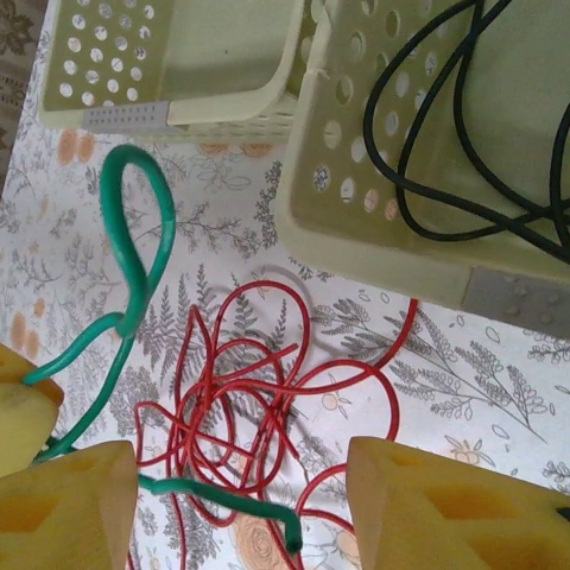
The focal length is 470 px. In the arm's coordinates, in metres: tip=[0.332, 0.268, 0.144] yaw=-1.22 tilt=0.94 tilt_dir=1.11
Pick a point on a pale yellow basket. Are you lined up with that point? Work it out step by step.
Pale yellow basket: pixel (176, 70)
Spot straight below the gripper: (460, 414)
Offset right in the image ≈ -0.168 m
Offset up in the image ≈ 0.234 m
Image right, in the arm's axes = (cos(yaw), sin(yaw)) = (cos(-1.22), sin(-1.22)) = (0.344, -0.939)
Image up, in the arm's axes = (-sin(yaw), cos(yaw)) = (0.939, 0.344)
Move = offset right × image right + offset up × image up = -0.168 × (0.344, -0.939) + 0.234 × (0.939, 0.344) = (0.162, 0.238) m
New position = tip + move = (0.332, 0.268) + (0.162, 0.238) = (0.494, 0.506) m
Length of the move = √(0.162² + 0.238²) = 0.288 m
Lined up (within 0.02 m)? 0.288 ≥ 0.02, so no
